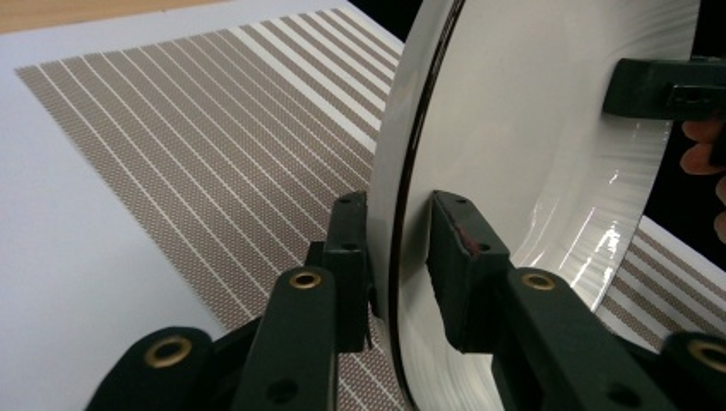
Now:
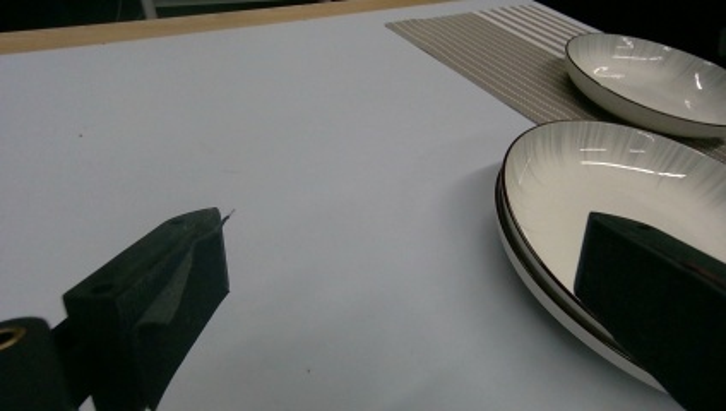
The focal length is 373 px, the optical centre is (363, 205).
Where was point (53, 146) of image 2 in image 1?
out of view
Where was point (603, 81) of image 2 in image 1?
hidden
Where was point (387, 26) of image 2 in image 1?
[19, 72]
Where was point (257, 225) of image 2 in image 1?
out of view
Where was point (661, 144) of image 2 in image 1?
out of view
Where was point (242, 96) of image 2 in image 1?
out of view
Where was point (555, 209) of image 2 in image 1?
out of view
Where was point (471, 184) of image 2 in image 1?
out of view
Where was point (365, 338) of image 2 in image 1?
out of view
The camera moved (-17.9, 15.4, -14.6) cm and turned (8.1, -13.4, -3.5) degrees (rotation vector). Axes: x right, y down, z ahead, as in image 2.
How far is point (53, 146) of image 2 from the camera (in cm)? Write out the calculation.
In image 1: out of view, so can't triangulate
Depth by eye: about 23.1 cm
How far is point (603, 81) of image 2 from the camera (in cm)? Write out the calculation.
In image 1: hidden, so can't triangulate
Depth by eye: about 40.1 cm
